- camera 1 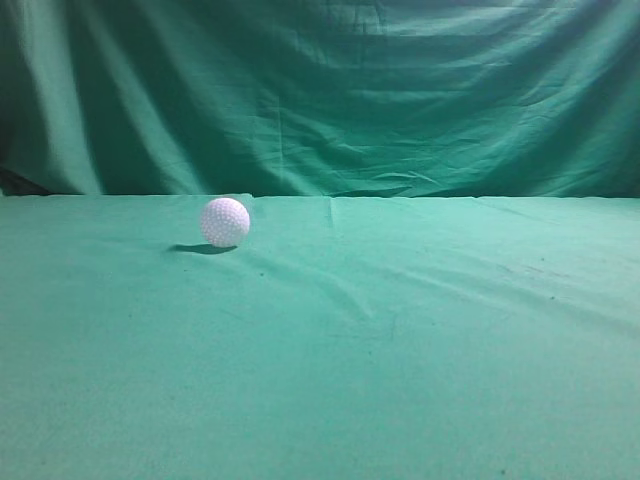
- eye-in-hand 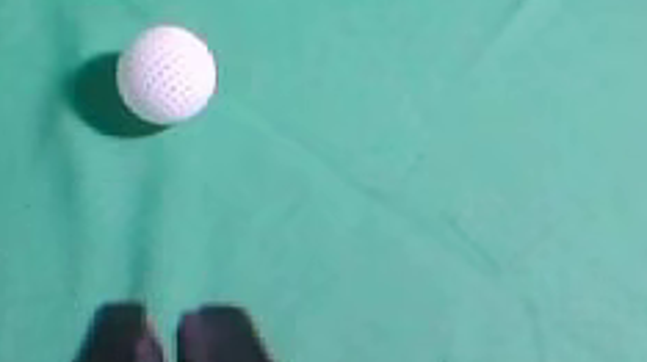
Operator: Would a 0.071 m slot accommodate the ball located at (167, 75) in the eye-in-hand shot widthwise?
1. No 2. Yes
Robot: 2.
